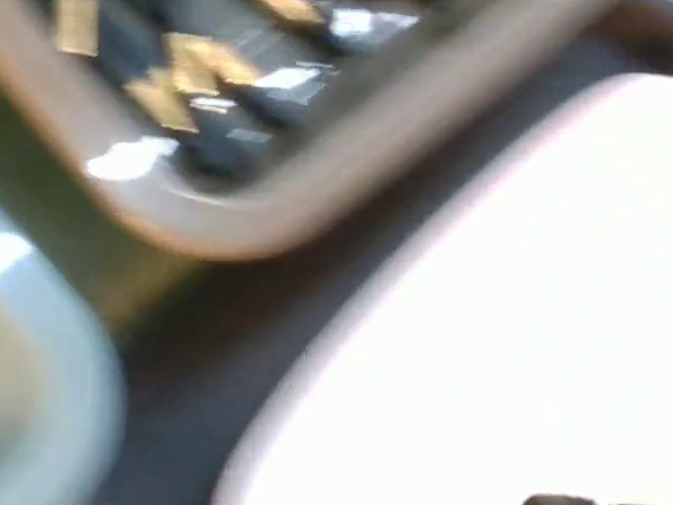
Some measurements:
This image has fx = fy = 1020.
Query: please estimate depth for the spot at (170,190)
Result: 21.8 cm
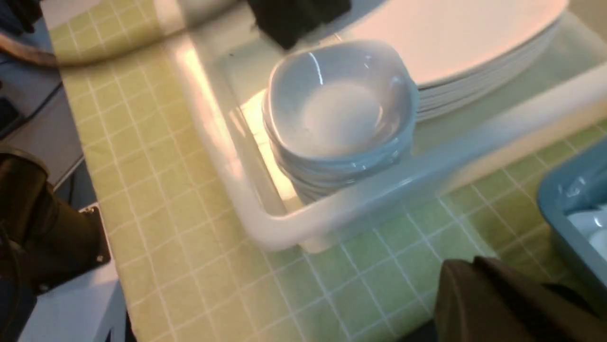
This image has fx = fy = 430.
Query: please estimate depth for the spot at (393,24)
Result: 51.2 cm
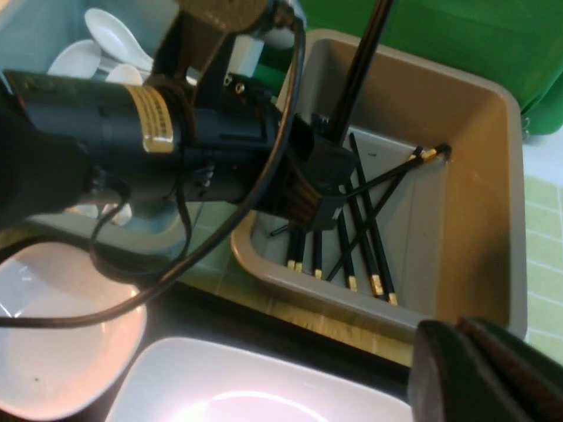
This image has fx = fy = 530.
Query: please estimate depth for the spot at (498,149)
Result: 52.8 cm
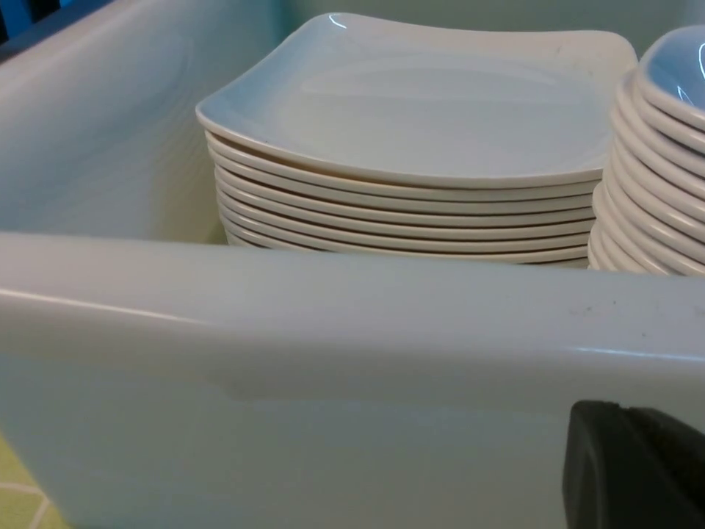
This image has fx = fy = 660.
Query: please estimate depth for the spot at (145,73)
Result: 34.1 cm
